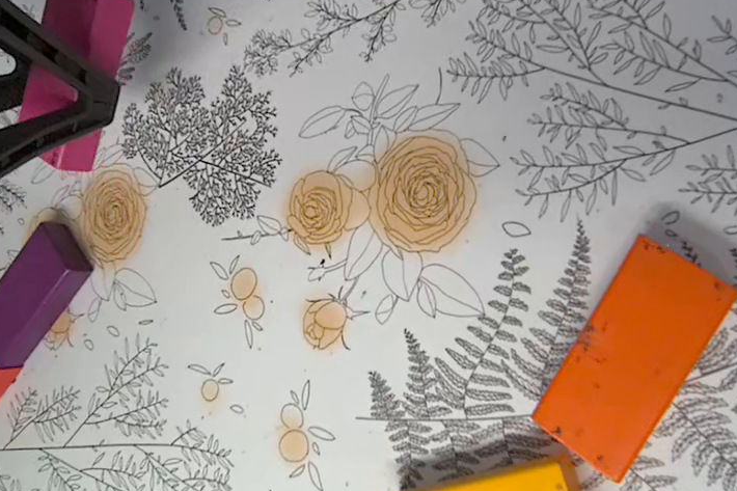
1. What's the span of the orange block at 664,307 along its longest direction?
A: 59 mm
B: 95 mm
A
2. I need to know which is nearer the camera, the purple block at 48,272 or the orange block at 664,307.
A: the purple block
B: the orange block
B
